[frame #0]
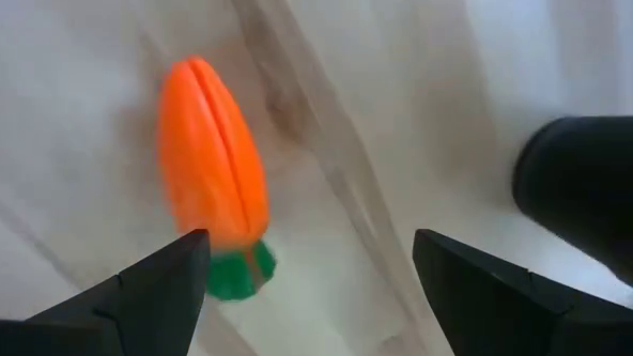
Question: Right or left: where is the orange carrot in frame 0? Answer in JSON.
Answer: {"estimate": "left"}

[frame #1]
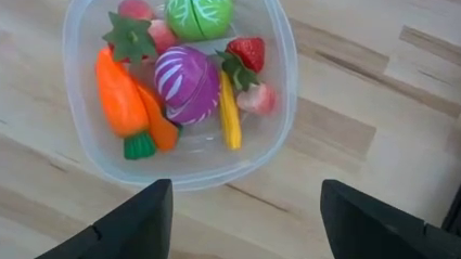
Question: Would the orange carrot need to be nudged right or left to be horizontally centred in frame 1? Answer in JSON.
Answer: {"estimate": "right"}

